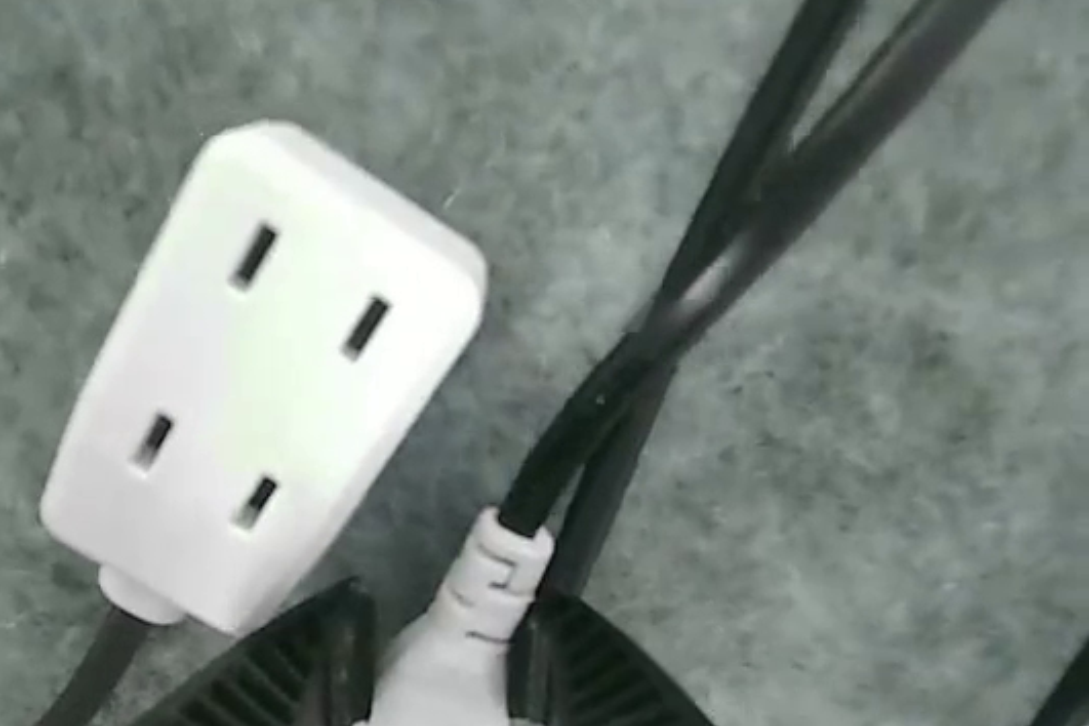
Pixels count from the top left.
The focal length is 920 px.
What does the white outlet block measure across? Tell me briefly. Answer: Width-wise, the white outlet block comes in at 0.030 metres.
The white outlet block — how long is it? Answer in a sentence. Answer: The object referred to as the white outlet block is roughly 0.049 metres long.
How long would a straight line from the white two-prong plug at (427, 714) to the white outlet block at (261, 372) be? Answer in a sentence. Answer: The straight-line distance between the white two-prong plug and the white outlet block is 0.049 metres.
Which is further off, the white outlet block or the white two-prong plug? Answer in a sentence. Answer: Of the white outlet block and the white two-prong plug, the one sitting further away is the white two-prong plug.
